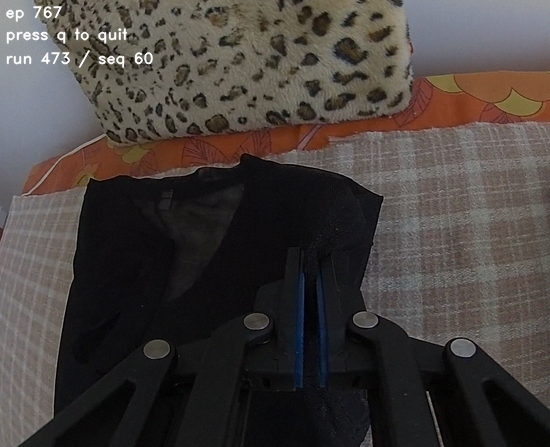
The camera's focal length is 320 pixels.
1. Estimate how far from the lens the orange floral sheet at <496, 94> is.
Depth: 20.5 centimeters.
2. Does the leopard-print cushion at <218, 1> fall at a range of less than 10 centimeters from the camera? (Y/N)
N
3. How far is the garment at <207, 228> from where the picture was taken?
Estimated at 25.1 centimeters.
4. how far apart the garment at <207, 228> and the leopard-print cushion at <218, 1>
17.9 centimeters or so.
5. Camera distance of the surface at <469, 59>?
Its depth is about 24.6 centimeters.
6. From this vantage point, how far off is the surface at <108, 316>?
The depth is 23.9 centimeters.
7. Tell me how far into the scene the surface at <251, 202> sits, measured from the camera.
Close to 23.5 centimeters.
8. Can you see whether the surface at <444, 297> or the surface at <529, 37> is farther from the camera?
Looks like the surface at <529, 37>.
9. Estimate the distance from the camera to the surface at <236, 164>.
27.8 centimeters or so.
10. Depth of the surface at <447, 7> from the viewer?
Its depth is about 21.1 centimeters.
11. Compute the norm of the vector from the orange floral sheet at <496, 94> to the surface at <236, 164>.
23.7 centimeters
